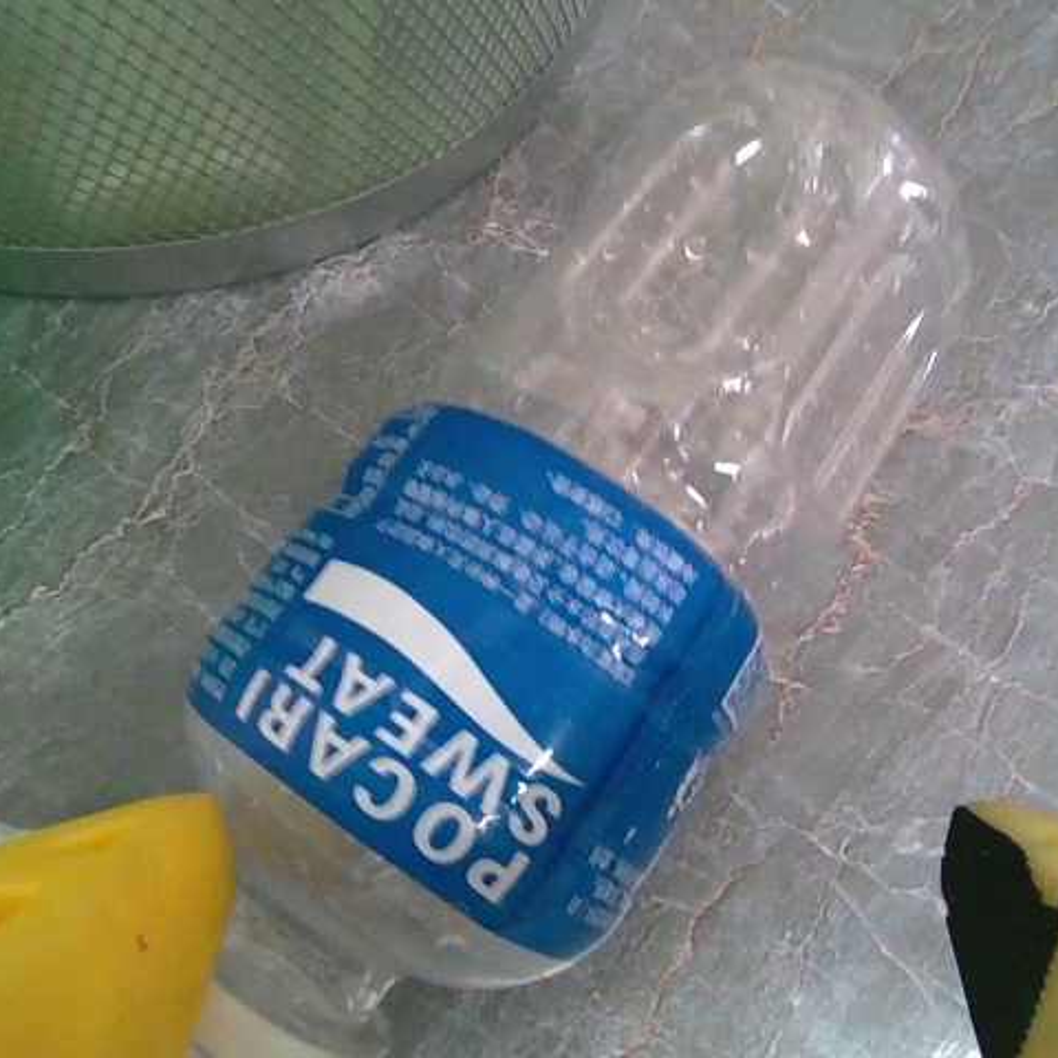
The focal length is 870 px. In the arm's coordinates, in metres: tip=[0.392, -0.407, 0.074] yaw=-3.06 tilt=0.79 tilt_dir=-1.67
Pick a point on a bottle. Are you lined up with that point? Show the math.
Bottle: at (468, 699)
Spot straight below the gripper: (588, 851)
Error right in the picture ≈ -0.014 m
Error up in the picture ≈ 0.014 m
Picture right, in the arm's axes = (cos(yaw), sin(yaw)) = (cos(-3.06), sin(-3.06)) = (-0.997, -0.082)
Picture up, in the arm's axes = (-sin(yaw), cos(yaw)) = (0.082, -0.997)
Move = error right × picture right + error up × picture up = -0.014 × (-0.997, -0.082) + 0.014 × (0.082, -0.997) = (0.015, -0.013) m
New position = tip + move = (0.392, -0.407) + (0.015, -0.013) = (0.407, -0.420) m
Length of the move = √(0.015² + (-0.013)²) = 0.01985 m
Lined up (within 0.02 m)? 0.01985 < 0.02, so yes
